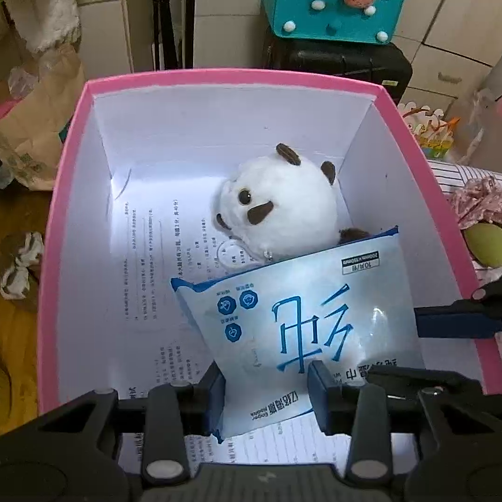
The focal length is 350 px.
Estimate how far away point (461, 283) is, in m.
0.163
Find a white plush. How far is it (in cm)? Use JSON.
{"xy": [298, 225], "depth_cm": 21.5}
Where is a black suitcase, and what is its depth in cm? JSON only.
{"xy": [384, 65], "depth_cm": 65.6}
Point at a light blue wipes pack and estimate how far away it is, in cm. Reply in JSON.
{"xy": [340, 307], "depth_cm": 15.7}
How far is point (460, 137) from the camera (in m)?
1.022
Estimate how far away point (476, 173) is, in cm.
35.0
